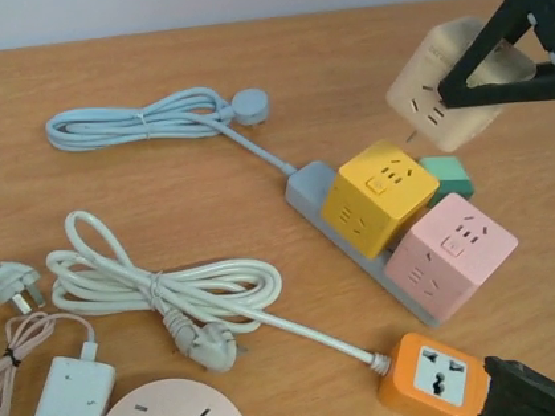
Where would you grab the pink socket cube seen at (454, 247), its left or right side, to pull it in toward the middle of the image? Left
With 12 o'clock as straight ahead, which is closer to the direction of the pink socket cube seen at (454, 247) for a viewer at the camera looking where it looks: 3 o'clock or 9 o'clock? 3 o'clock
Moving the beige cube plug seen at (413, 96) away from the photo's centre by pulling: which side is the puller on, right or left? Right
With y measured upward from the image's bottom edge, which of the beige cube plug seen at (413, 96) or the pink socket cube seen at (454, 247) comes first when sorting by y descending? The beige cube plug
